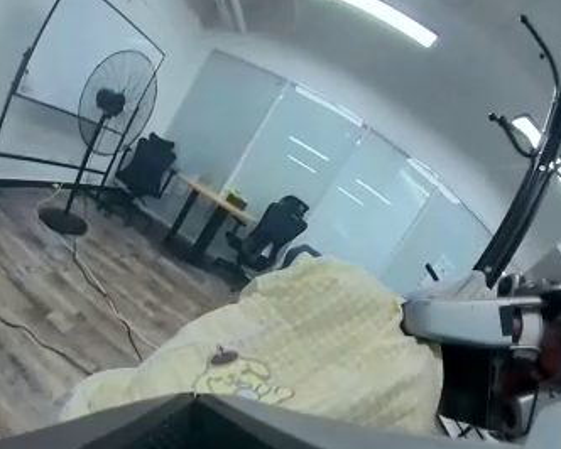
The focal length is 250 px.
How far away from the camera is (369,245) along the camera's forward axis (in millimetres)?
3135

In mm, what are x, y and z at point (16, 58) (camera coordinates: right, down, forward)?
(-1641, -1303, 1020)

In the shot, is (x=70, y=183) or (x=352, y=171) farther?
(x=352, y=171)

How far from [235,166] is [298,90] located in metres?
1.170

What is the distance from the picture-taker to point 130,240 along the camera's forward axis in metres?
2.044

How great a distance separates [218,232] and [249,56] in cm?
222.4

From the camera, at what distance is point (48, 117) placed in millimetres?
1517

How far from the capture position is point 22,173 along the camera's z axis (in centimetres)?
149.4

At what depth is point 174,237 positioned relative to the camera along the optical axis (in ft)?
9.417

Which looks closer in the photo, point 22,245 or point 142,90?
point 22,245

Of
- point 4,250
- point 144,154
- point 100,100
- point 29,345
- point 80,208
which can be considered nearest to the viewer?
point 29,345

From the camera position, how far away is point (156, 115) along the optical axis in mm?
2807

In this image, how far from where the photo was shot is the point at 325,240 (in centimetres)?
312.8

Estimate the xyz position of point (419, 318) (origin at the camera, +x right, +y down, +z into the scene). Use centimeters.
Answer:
(9.2, 5.5, 15.9)

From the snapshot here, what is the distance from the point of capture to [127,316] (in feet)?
3.832

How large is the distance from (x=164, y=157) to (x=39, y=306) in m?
2.414

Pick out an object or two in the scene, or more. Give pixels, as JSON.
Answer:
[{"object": "yellow cloth", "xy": [323, 348]}]

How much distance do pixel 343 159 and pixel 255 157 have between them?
100.4 centimetres
